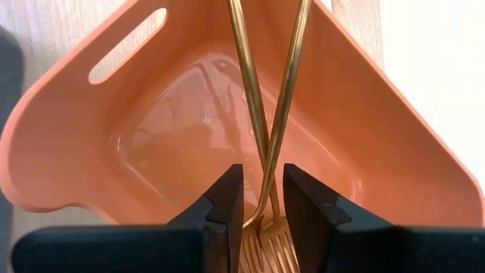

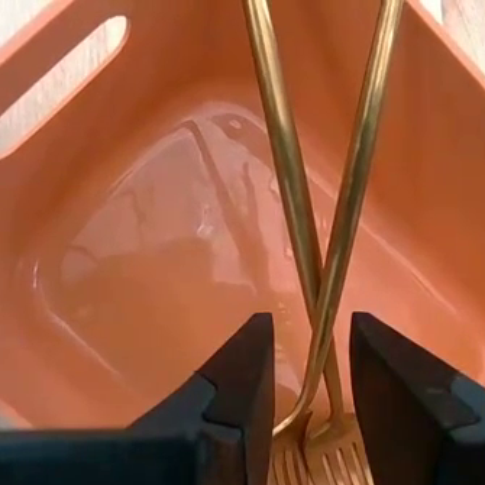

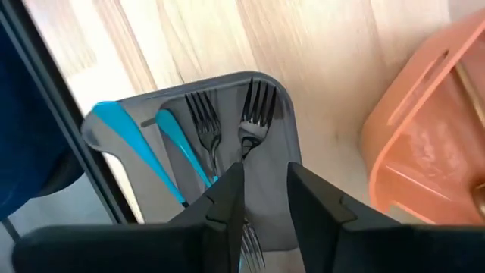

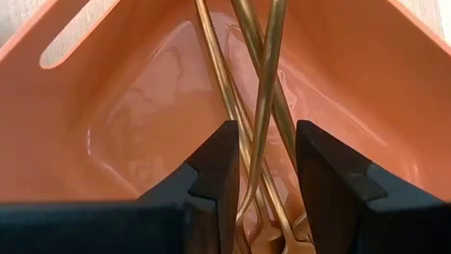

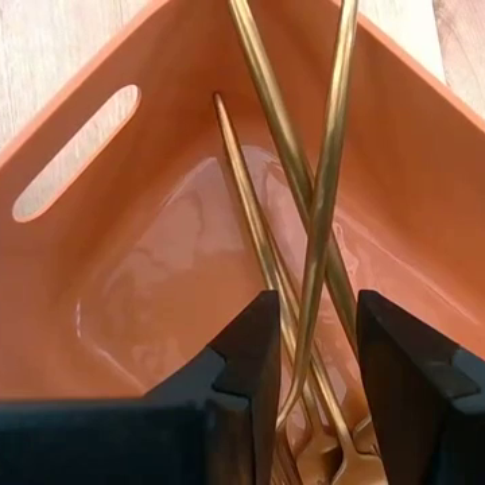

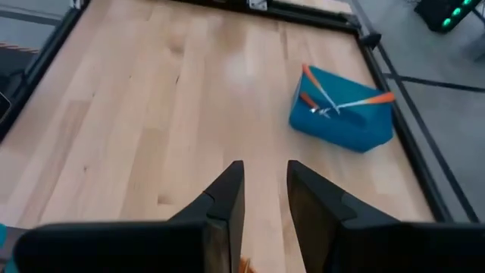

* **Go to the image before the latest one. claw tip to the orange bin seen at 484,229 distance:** 2.9 inches
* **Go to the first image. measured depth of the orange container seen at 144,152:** 6.7 inches
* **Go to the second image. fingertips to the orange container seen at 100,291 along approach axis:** 2.4 inches
